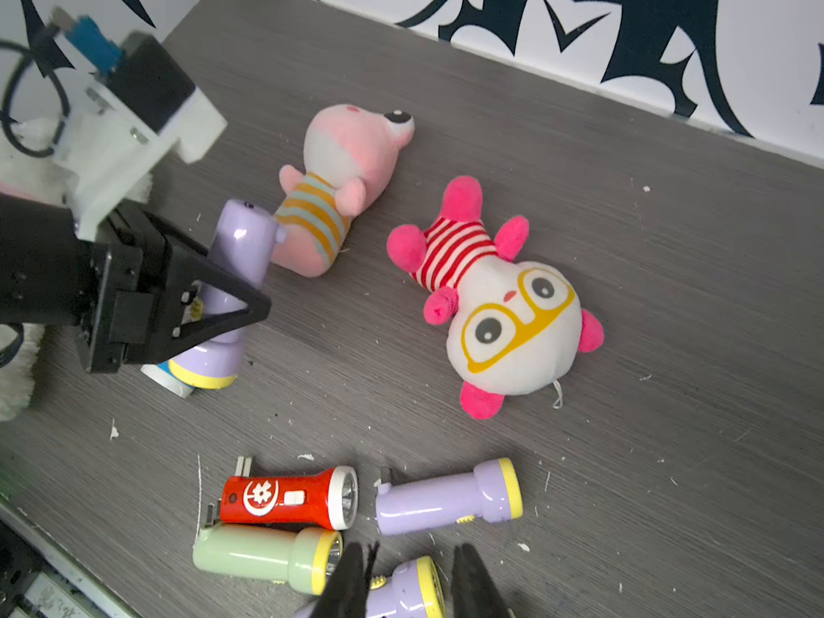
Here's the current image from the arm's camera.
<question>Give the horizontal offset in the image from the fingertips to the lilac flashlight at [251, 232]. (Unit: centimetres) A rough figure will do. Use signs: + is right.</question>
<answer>-11</answer>
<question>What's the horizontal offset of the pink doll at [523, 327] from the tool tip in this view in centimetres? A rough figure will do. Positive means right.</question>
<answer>8</answer>
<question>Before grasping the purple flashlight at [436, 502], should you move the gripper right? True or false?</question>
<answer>True.</answer>
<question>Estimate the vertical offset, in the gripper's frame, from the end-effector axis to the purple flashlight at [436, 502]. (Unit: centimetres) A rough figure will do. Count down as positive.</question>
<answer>16</answer>
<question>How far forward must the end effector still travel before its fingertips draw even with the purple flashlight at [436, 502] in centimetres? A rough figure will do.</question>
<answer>16</answer>
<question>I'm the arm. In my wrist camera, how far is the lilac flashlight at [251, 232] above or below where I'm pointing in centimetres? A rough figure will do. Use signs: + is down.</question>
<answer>-4</answer>
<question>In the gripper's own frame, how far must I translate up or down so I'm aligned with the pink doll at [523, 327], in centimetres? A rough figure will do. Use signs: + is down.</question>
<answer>4</answer>
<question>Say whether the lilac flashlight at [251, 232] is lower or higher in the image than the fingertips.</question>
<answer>Higher.</answer>
